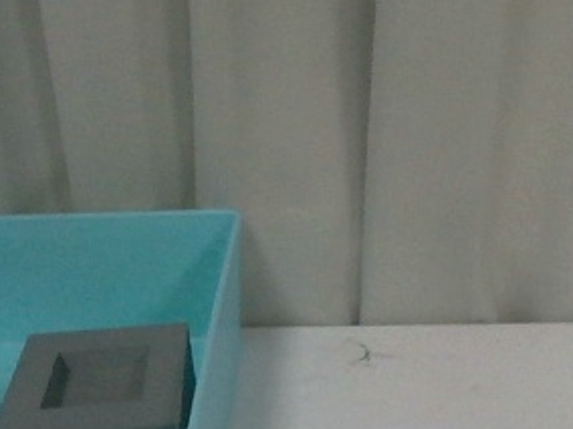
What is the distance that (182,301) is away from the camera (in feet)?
1.88

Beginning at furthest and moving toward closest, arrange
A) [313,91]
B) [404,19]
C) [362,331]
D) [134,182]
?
[362,331] → [134,182] → [313,91] → [404,19]

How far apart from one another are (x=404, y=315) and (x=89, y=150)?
0.25 metres

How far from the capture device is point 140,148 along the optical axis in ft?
1.76

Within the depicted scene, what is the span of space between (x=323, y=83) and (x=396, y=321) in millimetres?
192

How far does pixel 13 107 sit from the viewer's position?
533 millimetres

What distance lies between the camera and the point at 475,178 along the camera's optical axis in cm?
52.6

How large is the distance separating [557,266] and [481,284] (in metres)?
0.06

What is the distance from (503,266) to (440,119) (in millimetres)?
134

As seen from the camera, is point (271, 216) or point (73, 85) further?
point (271, 216)

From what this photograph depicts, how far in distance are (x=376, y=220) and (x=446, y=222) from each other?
0.05 meters

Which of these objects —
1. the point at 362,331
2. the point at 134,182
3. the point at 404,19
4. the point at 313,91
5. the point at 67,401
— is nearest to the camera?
the point at 67,401

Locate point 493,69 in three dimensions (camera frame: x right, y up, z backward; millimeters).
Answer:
(125, 87, -485)

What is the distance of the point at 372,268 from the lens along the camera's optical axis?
571 millimetres

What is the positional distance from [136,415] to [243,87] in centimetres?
21.8

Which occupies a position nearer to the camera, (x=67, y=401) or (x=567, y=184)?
(x=67, y=401)

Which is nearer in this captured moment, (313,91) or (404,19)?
(404,19)

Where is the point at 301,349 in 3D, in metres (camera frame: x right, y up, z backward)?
(0.011, -0.098, -0.574)

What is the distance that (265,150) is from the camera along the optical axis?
531 mm

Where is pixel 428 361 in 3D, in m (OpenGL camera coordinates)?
(0.100, -0.103, -0.552)

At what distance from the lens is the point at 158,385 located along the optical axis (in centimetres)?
41.1

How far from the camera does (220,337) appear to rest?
439mm

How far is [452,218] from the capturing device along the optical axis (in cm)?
54.4
